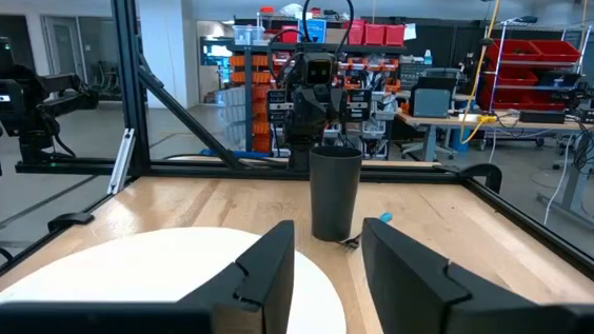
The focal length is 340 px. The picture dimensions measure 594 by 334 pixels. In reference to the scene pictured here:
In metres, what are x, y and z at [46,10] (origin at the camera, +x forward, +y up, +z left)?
(4.701, 2.194, 3.499)

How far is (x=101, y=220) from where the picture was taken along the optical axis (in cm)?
54.1

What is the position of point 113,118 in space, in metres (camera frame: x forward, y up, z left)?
(4.876, 0.701, 2.661)

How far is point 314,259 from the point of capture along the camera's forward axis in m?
0.449

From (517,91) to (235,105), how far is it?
2871mm

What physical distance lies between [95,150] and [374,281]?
387.5 centimetres

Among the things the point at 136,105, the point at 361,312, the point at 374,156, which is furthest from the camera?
the point at 374,156

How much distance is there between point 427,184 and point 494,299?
2.421 feet

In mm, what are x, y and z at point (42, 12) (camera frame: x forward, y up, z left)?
(4700, 2165, 3558)

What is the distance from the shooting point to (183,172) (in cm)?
75.6

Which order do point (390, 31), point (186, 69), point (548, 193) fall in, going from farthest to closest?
point (186, 69) > point (548, 193) > point (390, 31)

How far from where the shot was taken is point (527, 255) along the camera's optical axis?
47.4 centimetres

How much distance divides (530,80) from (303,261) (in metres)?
4.003

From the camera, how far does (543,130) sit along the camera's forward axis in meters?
2.229

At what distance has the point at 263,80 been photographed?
8.915 ft

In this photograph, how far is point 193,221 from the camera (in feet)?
1.790

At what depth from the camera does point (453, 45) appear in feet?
14.762

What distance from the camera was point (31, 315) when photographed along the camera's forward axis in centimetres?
3.4

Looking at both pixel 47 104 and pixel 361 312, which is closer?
pixel 361 312

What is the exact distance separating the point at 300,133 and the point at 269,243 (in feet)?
2.125

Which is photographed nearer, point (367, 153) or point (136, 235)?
point (136, 235)

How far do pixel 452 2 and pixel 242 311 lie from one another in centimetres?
558.1

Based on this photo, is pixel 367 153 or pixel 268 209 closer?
pixel 268 209
